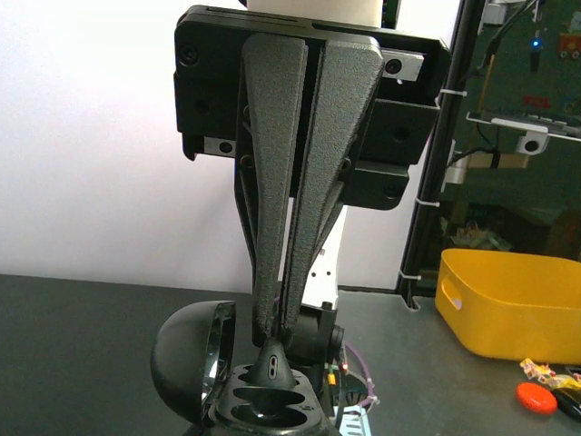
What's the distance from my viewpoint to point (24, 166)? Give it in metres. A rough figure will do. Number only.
0.73
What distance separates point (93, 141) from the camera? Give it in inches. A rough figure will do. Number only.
29
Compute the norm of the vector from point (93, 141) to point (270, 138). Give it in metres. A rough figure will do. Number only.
0.72
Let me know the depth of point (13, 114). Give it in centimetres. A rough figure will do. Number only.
70
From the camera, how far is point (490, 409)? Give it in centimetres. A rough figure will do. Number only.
57
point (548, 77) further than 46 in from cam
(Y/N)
Y.
